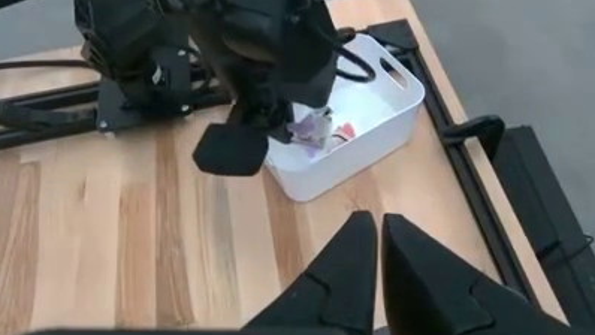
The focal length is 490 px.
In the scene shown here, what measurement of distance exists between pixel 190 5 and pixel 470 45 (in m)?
1.753

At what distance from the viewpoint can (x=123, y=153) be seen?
0.647 m

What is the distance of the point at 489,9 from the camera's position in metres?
1.984

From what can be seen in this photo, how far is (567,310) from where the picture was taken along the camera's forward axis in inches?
30.42

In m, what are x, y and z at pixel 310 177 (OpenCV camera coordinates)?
(0.015, 0.010, 0.529)

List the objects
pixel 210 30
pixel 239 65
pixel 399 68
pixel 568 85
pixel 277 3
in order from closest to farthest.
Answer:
pixel 277 3, pixel 210 30, pixel 239 65, pixel 399 68, pixel 568 85

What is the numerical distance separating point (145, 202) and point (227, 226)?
0.109 meters

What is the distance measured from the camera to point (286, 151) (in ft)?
2.000

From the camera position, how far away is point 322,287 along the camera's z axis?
7.0 centimetres

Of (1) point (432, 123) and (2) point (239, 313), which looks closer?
(2) point (239, 313)

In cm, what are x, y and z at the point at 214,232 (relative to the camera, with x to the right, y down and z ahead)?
(-9.4, 7.4, 56.7)

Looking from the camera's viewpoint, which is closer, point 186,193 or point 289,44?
point 289,44

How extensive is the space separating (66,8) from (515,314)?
235.9 cm

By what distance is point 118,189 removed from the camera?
616 mm

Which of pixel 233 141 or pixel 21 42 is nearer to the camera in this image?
pixel 233 141

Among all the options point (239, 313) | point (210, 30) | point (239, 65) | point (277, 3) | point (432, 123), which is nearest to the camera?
point (277, 3)

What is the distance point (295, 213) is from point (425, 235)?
1.575 ft

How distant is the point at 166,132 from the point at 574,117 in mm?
1508

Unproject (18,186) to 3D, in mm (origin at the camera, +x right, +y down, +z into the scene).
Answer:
(-349, 23, 636)

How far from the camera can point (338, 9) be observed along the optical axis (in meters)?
0.760

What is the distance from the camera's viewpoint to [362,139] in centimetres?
52.6

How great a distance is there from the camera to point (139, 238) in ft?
1.882

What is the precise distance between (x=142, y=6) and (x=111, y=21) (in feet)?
0.124
